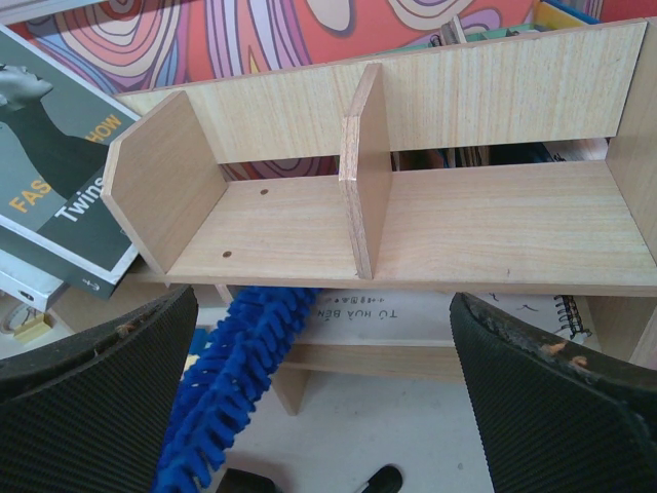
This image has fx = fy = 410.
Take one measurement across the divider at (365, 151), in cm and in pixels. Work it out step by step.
True span ≈ 16.5 cm
Endpoints: (365, 66), (365, 278)
Apparent span = 278 - 66 = 212 px
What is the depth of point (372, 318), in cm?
41.6
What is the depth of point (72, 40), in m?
0.62
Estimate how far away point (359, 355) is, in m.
0.40
